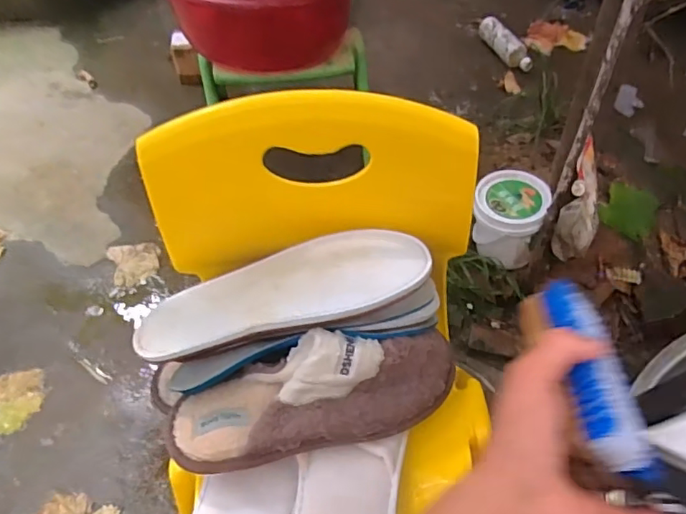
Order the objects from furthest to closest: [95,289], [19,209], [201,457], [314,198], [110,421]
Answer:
1. [19,209]
2. [95,289]
3. [110,421]
4. [314,198]
5. [201,457]

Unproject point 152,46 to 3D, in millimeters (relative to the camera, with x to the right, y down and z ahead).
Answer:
(-467, -525, 1495)

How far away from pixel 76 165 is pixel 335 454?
3.057 ft

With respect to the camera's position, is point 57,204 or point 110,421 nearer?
point 110,421

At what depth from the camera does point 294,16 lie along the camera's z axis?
96.6 cm

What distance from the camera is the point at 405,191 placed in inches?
20.96

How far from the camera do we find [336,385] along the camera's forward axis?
19.42 inches

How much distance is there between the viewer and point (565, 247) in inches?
35.98

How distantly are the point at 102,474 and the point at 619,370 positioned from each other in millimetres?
741

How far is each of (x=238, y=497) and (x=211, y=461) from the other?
44mm

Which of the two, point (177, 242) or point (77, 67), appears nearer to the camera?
point (177, 242)

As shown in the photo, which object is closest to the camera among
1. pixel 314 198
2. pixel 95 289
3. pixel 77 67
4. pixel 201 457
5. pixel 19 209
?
pixel 201 457

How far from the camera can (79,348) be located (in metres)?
0.933

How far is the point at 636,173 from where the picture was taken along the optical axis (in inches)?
41.68

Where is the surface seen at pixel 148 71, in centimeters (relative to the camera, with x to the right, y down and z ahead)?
(-45.7, -44.4, 142.9)

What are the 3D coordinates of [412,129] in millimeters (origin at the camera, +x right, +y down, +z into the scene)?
(65, -114, 499)

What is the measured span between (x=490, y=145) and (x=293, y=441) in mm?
867

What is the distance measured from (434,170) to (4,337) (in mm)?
782

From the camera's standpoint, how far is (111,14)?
60.86 inches

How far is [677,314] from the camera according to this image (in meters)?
0.817

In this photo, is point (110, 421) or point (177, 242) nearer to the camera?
point (177, 242)

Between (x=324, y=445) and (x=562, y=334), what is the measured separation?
26.8 centimetres

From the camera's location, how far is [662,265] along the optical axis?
0.950m
